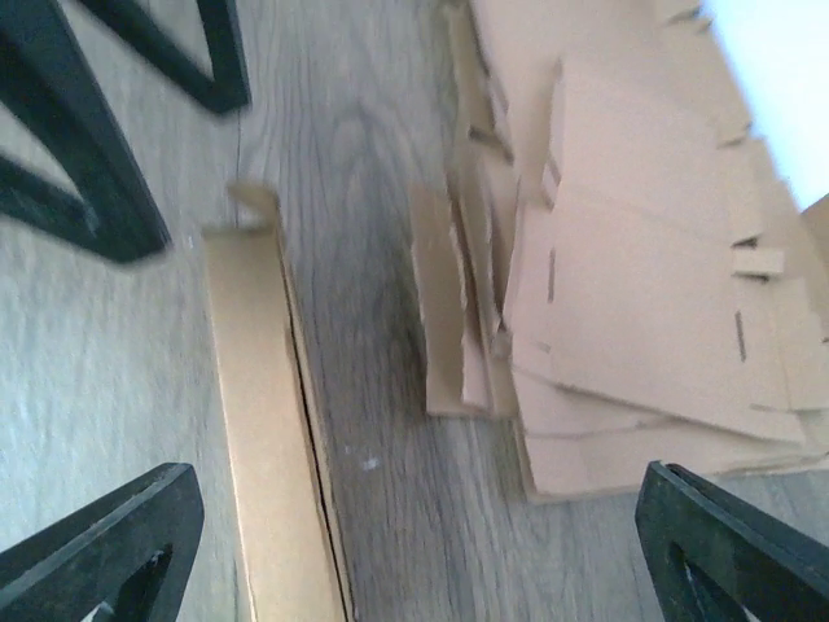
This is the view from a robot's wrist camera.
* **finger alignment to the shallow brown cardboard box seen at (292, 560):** Left by 1.7 inches; down by 3.0 inches.
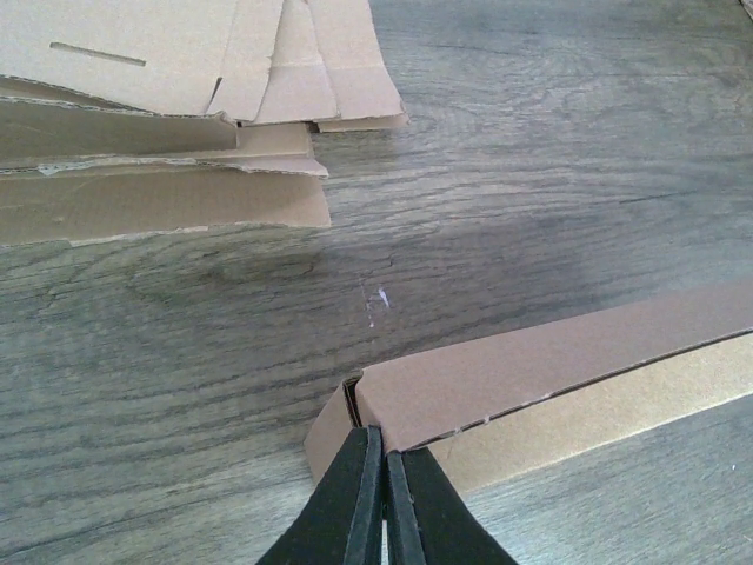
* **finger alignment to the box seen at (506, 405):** Right by 1.0 inches; up by 0.4 inches.
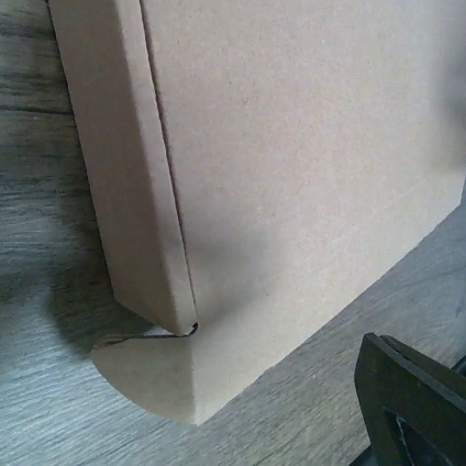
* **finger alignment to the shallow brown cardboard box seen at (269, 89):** Right by 1.0 inches; up by 2.1 inches.
